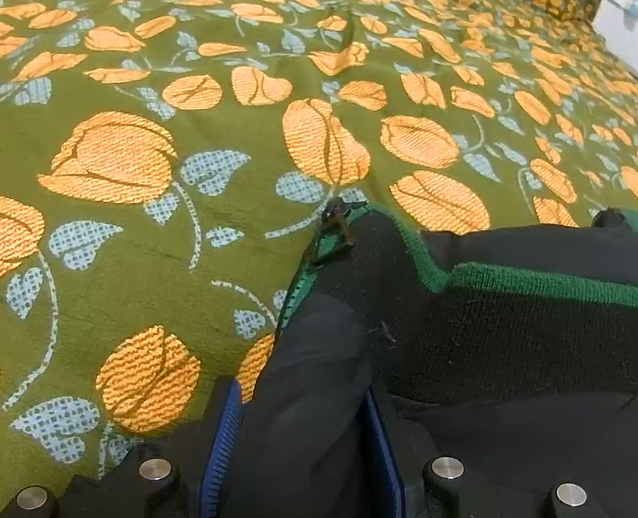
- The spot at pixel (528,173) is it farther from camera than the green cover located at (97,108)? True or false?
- true
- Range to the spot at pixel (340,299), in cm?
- approximately 11.4 cm
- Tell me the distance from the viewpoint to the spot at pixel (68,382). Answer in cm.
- approximately 8.5 cm
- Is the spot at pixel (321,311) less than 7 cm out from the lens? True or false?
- false
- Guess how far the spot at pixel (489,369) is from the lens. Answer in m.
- approximately 0.108 m
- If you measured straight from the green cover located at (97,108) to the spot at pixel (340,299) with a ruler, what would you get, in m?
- approximately 0.131 m
